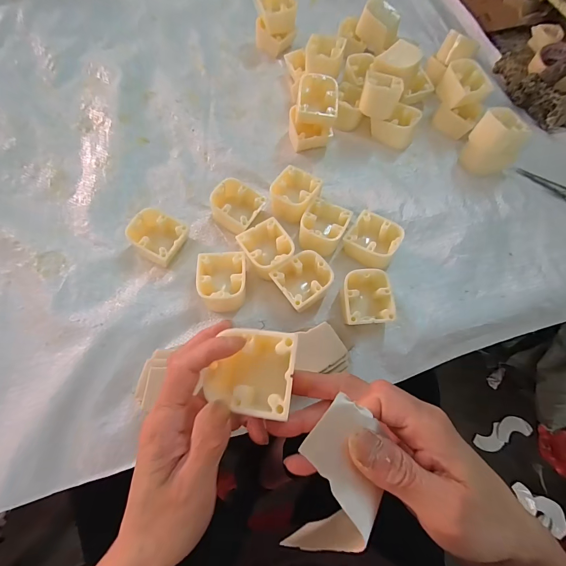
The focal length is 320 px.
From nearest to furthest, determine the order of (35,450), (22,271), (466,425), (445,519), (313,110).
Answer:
(445,519)
(35,450)
(22,271)
(313,110)
(466,425)

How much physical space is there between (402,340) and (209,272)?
0.717 feet

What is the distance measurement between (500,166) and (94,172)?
0.527 m

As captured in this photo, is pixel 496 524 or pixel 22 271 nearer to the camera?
pixel 496 524

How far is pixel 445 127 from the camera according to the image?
0.454 metres

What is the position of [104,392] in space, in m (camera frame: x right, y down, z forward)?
(-0.169, 0.104, 0.302)

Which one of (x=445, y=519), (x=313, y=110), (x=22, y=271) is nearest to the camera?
(x=445, y=519)

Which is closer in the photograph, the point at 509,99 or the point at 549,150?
the point at 549,150

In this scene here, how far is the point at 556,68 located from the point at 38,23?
0.796 metres

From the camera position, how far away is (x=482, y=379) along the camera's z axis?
1014 millimetres

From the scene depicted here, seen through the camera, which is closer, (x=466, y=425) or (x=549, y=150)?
(x=549, y=150)

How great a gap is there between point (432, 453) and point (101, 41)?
0.689 metres

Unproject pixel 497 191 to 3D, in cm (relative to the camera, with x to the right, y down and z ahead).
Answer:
(28.3, -12.1, 41.9)

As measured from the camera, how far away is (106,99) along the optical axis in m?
0.457

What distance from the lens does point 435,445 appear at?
0.160 metres

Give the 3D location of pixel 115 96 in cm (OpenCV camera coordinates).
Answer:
(-24.2, -26.9, 45.9)

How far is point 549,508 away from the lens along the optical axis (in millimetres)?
892

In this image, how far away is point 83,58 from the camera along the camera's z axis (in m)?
0.493

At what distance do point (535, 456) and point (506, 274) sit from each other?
93.5 centimetres

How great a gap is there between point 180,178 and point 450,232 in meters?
0.346

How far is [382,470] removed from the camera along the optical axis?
155 millimetres

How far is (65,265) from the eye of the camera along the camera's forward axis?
344mm

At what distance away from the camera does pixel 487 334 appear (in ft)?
1.182
